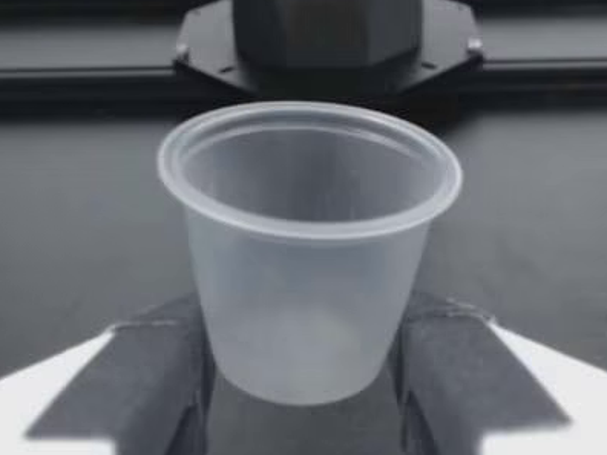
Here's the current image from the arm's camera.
Relative to the camera, the spot at (x=442, y=111) sits at a depth of 589 mm.
The distance between the camera and the spot at (x=129, y=66) comes out to 628 mm.
Relative to the camera, the spot at (x=590, y=307) sits at a depth of 423 mm.
The spot at (x=583, y=111) appears at a camera distance of 580 mm.
Measured from the camera, the closer of the spot at (x=166, y=213) and the spot at (x=589, y=308) is the spot at (x=589, y=308).
The spot at (x=42, y=304) lies at roughly 443 mm from the camera.
